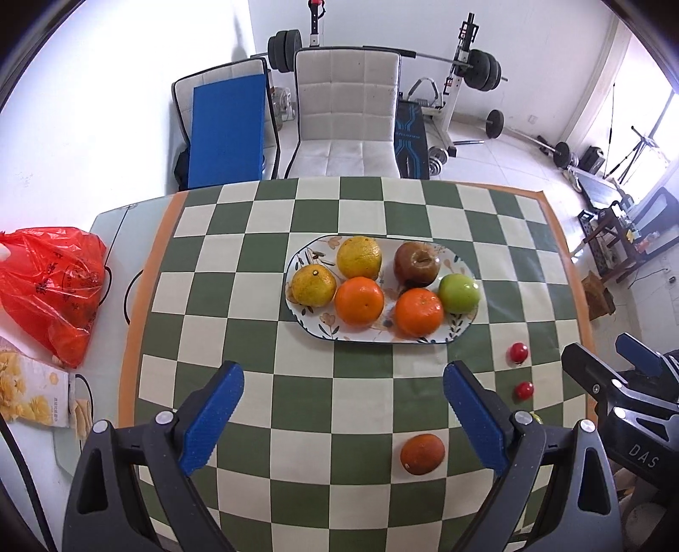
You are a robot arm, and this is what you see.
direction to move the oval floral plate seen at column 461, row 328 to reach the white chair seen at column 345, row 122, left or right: left
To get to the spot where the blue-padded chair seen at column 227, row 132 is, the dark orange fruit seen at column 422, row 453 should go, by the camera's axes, 50.1 centimeters left, 74.9 centimeters up and 50.4 centimeters forward.
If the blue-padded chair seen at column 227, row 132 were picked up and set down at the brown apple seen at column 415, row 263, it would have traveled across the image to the right.
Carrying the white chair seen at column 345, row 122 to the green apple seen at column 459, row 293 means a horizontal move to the right in the frame.
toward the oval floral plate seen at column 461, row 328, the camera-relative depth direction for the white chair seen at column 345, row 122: closer
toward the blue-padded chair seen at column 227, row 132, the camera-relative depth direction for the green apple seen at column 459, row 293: farther
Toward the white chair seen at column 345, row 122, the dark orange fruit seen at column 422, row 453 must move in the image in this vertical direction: up.
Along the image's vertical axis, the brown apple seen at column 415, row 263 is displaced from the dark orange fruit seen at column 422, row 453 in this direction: up.
